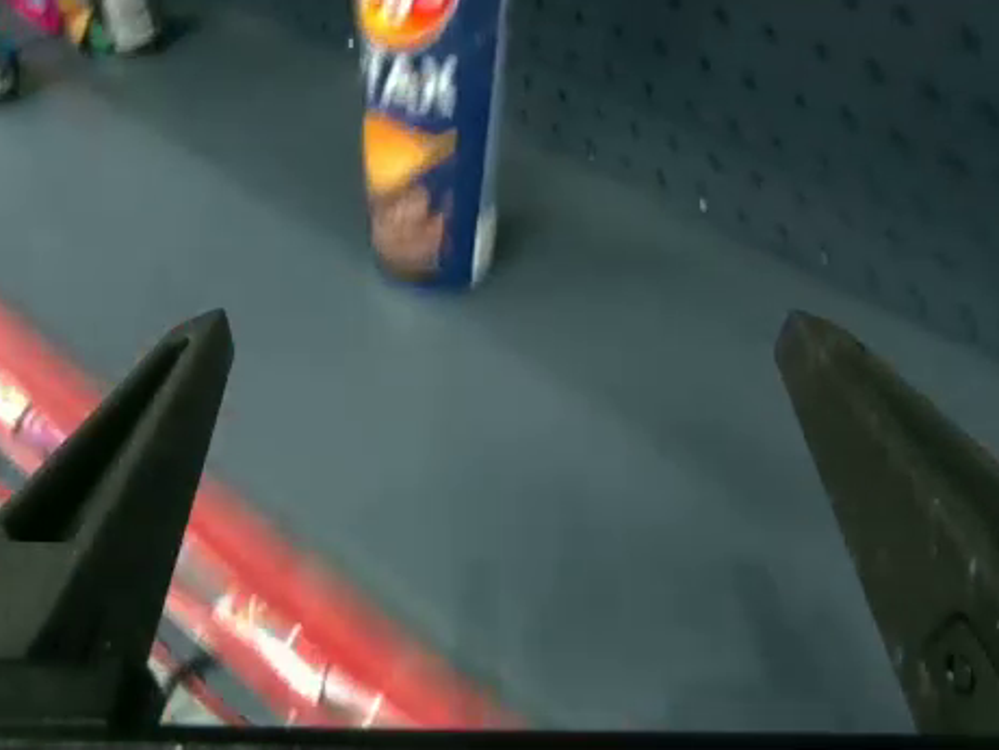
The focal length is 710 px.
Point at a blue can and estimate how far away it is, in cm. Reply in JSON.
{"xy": [432, 11], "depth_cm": 22.6}
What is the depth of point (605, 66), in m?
0.387
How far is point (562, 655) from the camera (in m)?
0.250
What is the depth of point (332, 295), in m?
0.352
